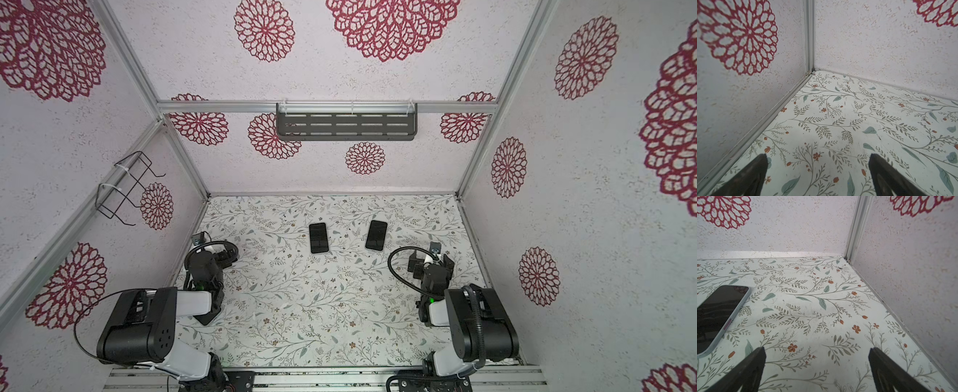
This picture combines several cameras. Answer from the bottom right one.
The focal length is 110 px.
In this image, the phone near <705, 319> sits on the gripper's left.
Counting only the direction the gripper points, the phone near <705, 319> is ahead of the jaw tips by 9.5 cm.
